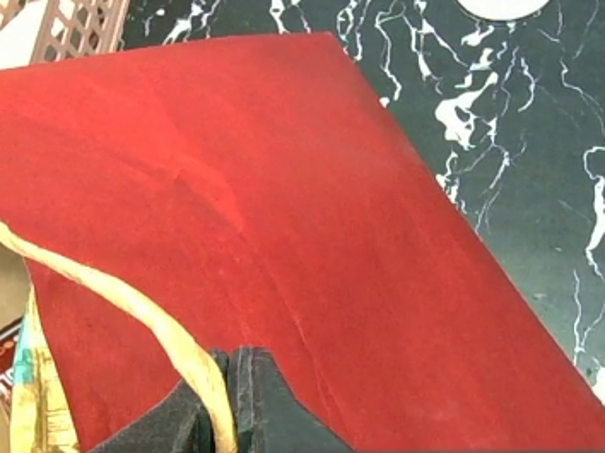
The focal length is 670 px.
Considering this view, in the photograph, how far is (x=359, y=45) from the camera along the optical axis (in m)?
0.499

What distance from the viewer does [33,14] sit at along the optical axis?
0.515 m

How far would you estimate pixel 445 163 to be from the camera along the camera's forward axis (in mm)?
452

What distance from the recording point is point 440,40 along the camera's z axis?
19.14 inches

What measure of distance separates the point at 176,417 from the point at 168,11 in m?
0.502

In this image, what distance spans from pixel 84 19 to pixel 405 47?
0.240m

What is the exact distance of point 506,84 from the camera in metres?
0.463

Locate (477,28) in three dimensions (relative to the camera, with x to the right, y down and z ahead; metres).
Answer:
(0.121, -0.136, 0.483)

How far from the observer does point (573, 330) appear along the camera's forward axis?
39.7cm

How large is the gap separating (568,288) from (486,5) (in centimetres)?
20.7

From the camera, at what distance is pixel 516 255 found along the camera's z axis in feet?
1.381

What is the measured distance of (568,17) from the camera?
471 millimetres

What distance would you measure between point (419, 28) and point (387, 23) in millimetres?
24

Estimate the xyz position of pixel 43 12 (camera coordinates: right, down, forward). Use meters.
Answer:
(-0.176, -0.144, 0.458)

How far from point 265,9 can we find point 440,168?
0.190 meters

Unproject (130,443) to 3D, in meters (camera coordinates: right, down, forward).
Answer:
(-0.022, 0.028, 0.084)

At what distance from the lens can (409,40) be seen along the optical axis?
1.613 feet
